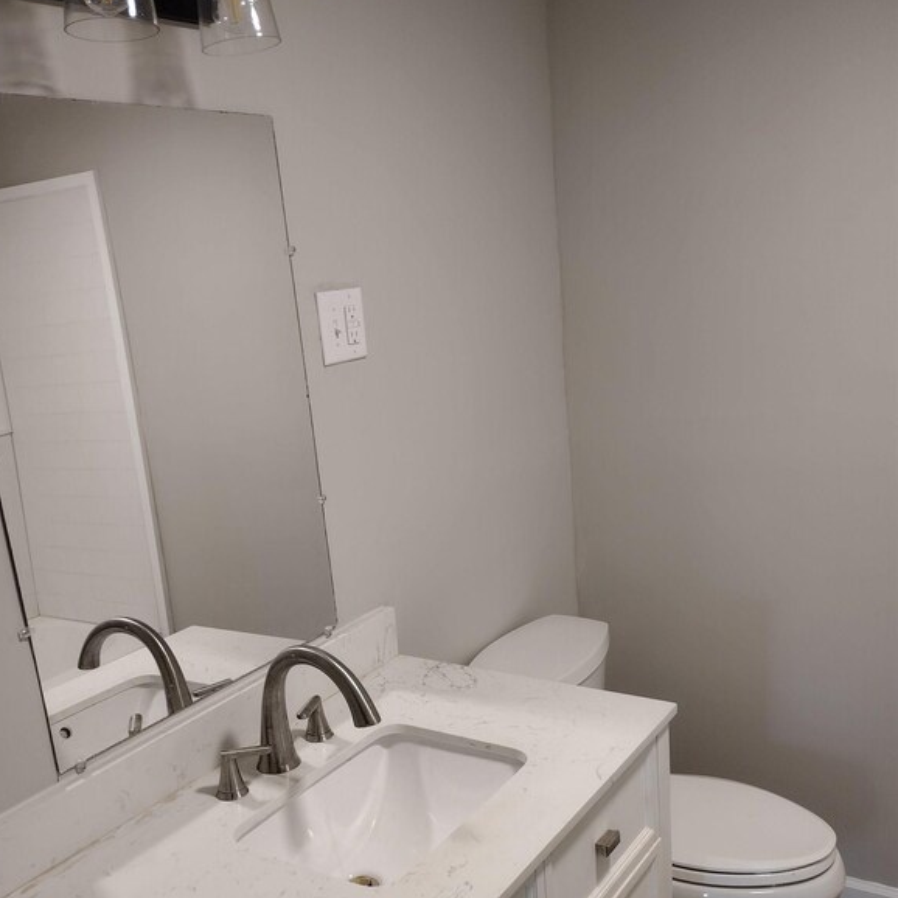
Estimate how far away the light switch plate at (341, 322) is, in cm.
174.0
